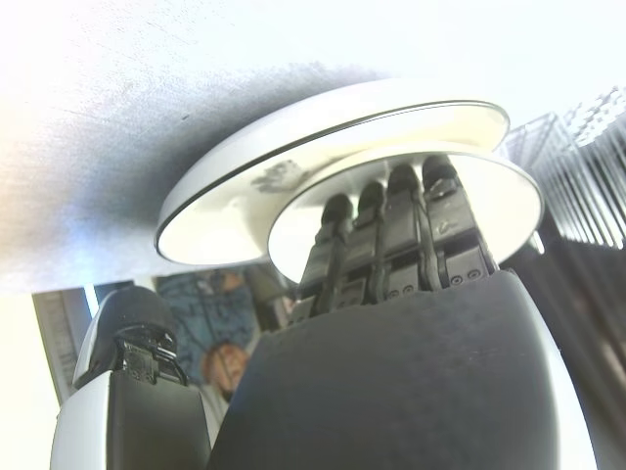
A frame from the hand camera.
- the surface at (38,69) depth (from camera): 2.8 inches.
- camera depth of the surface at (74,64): 2.9 inches.
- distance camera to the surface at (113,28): 2.7 inches.
